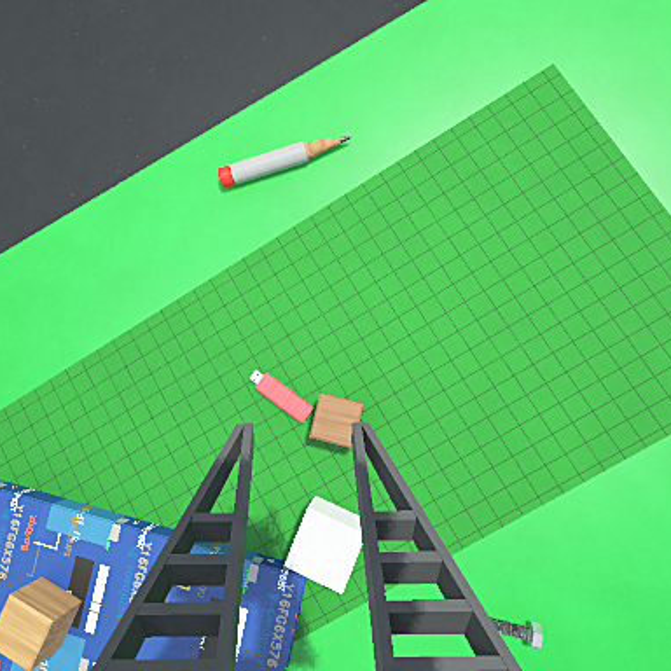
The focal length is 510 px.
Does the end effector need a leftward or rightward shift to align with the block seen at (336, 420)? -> right
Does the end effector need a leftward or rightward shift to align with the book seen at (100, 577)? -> left
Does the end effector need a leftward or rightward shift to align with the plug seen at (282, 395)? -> left
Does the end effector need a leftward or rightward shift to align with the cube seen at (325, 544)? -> right
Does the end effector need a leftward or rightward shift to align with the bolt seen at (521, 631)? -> right
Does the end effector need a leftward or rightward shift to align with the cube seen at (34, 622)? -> left
